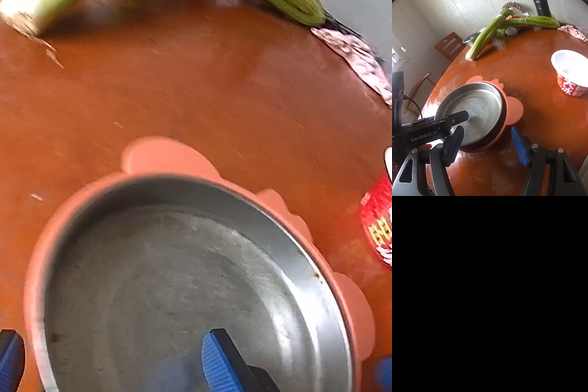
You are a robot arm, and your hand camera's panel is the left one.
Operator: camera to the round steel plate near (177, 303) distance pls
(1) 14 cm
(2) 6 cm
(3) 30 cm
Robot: (1) 14 cm
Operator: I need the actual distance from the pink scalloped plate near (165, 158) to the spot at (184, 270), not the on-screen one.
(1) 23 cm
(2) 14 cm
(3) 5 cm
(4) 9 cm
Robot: (3) 5 cm
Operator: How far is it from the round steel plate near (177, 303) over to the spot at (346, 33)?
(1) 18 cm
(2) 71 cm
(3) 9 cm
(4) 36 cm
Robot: (2) 71 cm
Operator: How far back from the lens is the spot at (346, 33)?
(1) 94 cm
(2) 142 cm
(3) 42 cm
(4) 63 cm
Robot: (4) 63 cm
